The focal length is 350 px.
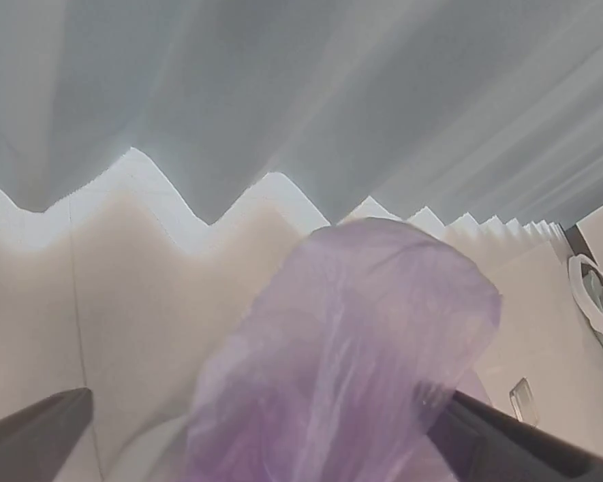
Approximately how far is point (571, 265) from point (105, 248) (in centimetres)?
196.2

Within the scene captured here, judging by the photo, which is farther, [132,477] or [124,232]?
[124,232]

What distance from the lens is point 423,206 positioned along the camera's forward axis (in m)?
0.713

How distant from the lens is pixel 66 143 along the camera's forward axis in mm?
246

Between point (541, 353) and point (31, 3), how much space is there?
1.205 meters

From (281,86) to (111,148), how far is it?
0.619 feet

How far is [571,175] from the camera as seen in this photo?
88.7 cm

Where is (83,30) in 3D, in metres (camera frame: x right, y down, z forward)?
(-0.131, -0.130, 0.169)

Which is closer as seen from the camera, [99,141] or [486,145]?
[99,141]

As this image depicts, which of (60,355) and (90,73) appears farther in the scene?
(60,355)

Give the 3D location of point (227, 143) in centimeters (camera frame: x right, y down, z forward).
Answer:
(-7.2, -9.7, 33.6)

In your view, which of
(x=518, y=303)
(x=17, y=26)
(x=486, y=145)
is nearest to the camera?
(x=17, y=26)

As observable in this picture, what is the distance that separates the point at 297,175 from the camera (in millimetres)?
537

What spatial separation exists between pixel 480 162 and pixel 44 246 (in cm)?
68.3

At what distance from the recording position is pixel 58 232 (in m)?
0.333

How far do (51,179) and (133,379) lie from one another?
8.32 inches

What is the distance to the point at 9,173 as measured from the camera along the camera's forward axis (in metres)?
0.246

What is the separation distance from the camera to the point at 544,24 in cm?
29.7

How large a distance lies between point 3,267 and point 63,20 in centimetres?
26.3

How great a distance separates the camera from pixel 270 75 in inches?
10.99

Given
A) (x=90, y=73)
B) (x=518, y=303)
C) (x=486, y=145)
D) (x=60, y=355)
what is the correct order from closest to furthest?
(x=90, y=73)
(x=60, y=355)
(x=486, y=145)
(x=518, y=303)

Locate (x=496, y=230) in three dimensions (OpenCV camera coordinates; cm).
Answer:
(59.8, -2.6, 103.1)

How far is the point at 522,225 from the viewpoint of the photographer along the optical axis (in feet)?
4.056
